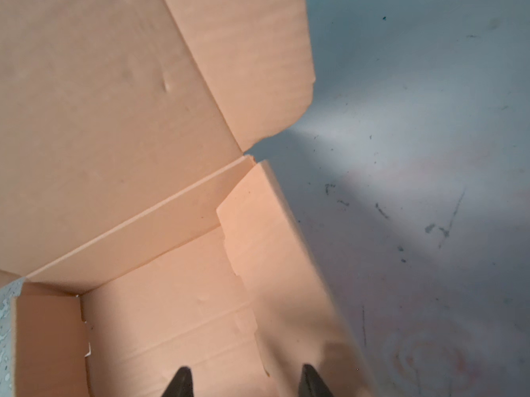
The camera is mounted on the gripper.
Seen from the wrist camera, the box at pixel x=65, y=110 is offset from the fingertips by 5 cm to the left.
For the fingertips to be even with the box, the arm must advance 3 cm.
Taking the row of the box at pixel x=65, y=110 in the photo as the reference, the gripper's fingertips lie below it.
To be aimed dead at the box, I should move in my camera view up.
